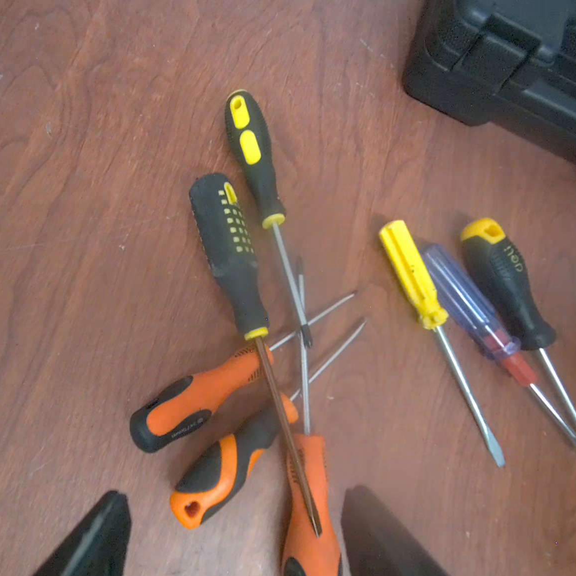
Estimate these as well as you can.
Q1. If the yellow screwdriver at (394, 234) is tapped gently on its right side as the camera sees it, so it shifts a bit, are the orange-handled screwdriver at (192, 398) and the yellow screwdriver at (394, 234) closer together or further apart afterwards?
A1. Closer together

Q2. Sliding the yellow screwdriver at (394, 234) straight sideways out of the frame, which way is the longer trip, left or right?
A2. Left

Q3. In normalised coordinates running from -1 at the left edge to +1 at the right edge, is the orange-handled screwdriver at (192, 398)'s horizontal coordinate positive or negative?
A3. Negative

